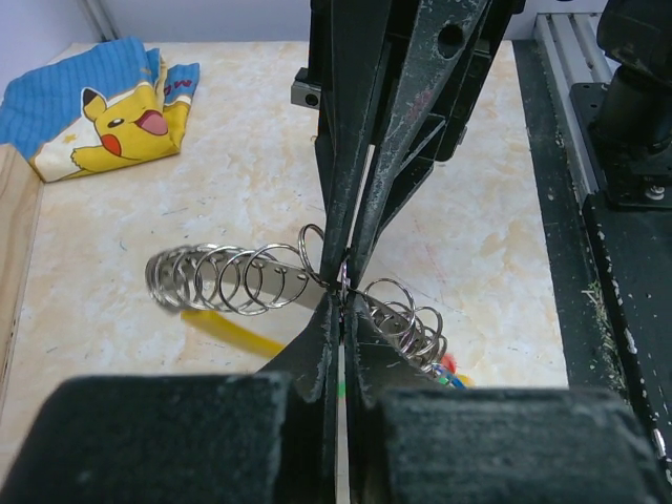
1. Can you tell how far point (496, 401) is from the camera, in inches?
1.3 in
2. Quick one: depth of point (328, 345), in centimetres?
9.7 cm
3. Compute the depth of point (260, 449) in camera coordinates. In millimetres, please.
31 mm
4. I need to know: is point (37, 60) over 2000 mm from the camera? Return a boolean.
False
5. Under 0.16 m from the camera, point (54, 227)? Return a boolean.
False
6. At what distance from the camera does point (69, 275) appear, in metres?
0.347 m
